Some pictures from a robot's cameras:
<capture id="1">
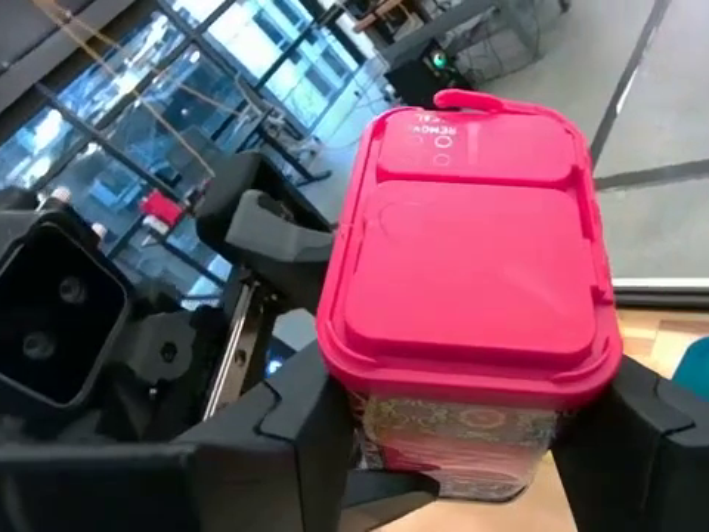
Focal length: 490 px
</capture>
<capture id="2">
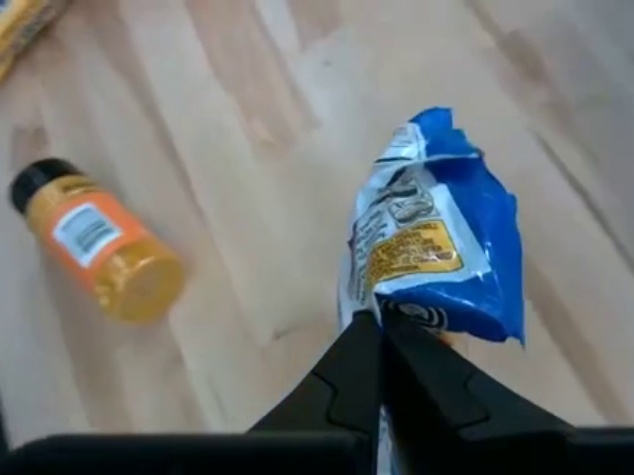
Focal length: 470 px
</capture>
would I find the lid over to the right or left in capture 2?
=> left
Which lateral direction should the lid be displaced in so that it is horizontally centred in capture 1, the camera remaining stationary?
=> left
